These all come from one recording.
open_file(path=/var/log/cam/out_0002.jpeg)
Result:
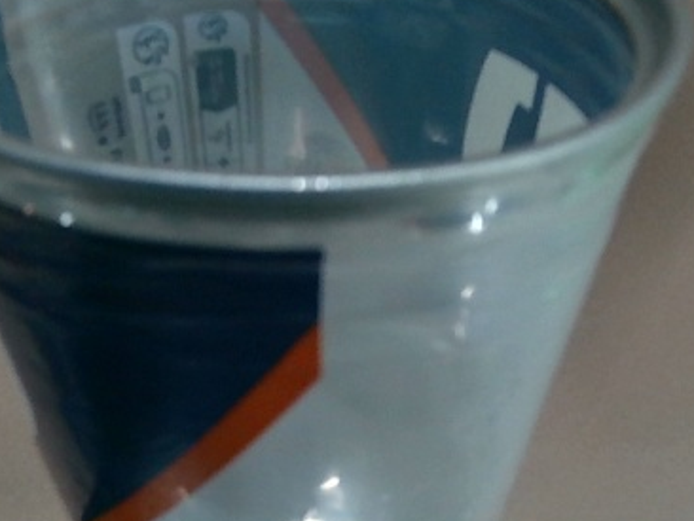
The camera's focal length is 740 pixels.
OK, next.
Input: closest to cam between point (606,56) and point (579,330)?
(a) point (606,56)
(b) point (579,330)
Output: a
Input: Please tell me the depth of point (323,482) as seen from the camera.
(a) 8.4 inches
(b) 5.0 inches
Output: b
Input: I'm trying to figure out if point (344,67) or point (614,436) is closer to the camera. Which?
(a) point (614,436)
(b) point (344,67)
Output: b
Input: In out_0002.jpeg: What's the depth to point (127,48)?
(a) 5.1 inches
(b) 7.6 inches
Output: a
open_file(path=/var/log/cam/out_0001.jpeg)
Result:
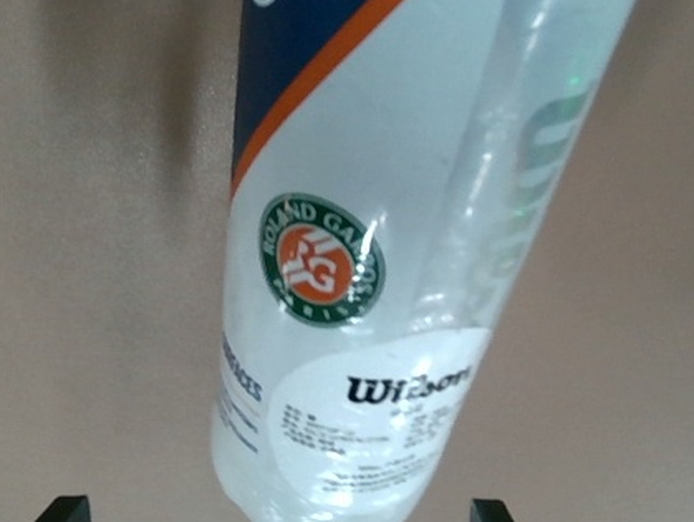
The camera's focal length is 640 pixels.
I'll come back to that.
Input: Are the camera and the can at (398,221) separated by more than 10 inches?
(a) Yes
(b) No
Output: b
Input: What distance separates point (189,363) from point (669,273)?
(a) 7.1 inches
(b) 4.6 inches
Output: a
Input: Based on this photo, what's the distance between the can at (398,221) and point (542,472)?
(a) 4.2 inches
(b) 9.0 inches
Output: b
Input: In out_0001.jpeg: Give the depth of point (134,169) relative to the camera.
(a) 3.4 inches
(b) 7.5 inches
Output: b
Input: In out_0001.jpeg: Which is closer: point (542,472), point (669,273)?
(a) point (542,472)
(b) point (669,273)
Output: b
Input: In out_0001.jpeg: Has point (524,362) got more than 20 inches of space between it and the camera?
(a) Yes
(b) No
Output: b
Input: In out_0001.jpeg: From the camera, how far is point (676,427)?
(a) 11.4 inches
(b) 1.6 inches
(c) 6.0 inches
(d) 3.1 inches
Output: a
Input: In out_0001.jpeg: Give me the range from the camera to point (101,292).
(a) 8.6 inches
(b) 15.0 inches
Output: a
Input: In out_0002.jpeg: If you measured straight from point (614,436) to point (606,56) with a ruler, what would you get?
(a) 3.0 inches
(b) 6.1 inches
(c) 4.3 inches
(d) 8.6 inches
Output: c
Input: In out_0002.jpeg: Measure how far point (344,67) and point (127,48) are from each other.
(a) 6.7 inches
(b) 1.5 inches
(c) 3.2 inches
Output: b
